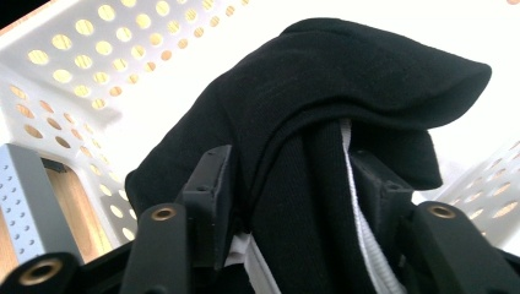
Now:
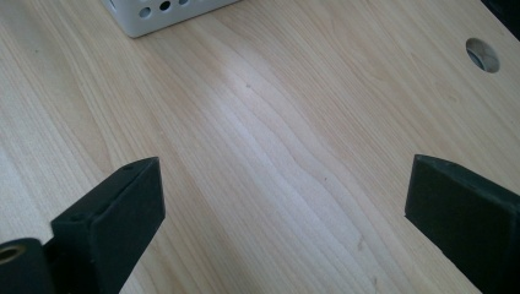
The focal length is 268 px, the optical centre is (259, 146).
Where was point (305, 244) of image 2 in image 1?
out of view
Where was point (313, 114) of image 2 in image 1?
out of view
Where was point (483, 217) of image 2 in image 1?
on the gripper
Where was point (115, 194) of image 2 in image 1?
on the gripper
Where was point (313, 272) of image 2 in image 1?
out of view
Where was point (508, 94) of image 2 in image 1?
out of view
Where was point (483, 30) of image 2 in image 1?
out of view
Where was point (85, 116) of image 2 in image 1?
out of view
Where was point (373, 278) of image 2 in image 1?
out of view
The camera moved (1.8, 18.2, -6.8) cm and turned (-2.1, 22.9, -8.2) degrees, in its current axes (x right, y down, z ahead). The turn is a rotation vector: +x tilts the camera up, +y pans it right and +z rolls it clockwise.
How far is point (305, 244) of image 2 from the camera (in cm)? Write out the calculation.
Same point in image 1: out of view, so can't triangulate
Estimated depth ≈ 17.8 cm
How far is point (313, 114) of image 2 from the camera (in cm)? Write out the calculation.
Same point in image 1: out of view, so can't triangulate
Estimated depth ≈ 21.5 cm
